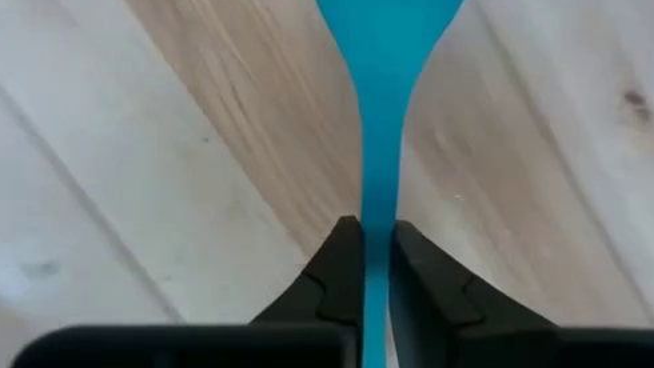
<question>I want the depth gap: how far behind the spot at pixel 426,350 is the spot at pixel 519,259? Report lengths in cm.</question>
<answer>5.8 centimetres</answer>
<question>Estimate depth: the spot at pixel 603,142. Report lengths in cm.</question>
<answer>11.8 centimetres</answer>
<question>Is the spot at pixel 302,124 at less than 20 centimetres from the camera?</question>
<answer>Yep</answer>
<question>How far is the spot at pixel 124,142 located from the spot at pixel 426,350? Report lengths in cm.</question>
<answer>9.9 centimetres</answer>
